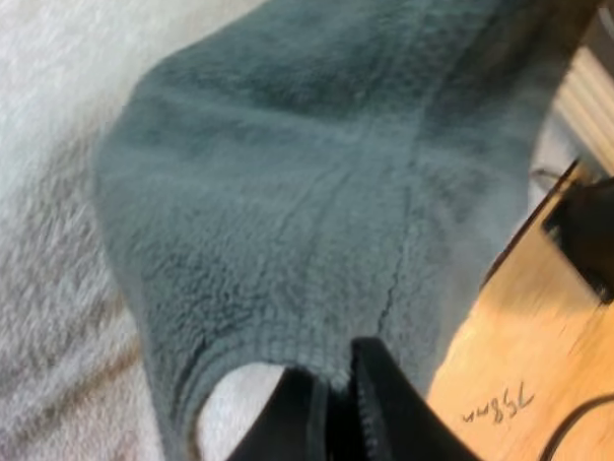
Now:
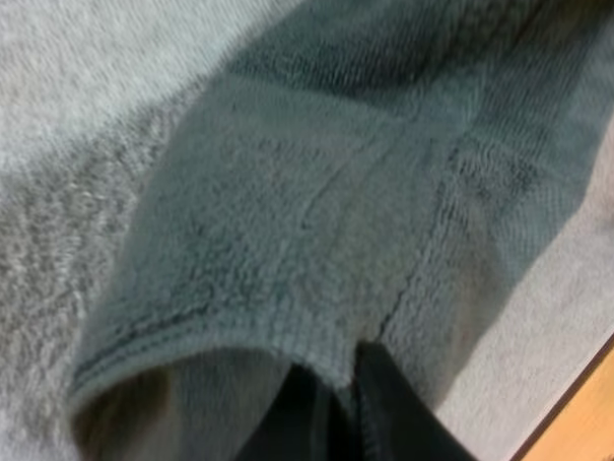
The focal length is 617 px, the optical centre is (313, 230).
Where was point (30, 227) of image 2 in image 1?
out of view
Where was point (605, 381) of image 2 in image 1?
[454, 354]
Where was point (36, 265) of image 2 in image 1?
out of view
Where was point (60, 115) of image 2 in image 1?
out of view
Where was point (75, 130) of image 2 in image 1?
out of view
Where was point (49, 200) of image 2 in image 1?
out of view
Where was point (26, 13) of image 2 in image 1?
out of view
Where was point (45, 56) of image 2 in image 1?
out of view
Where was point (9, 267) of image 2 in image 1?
out of view
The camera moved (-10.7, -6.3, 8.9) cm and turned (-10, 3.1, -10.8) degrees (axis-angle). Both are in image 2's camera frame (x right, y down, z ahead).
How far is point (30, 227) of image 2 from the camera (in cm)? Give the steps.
Match in image 1: out of view, so can't triangulate
Depth ≈ 21.3 cm
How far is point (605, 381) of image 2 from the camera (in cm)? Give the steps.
Match in image 1: (454, 354)
Lens distortion: small
Corrected for the turn = (454, 354) rotated by (10, -3.1, 10.8) degrees = (402, 265)
Shift in x = 402 - 605 = -203 px
Pixels from centre = 402 - 313 = 89 px
Depth = (focal length × move right - pixels from centre × move ahead) / shift = (617 × (-10.7) - 89 × 8.9) / (-203) = (-6601.9 - 792.1) / (-203) = -7394 / (-203) = 36.4 cm
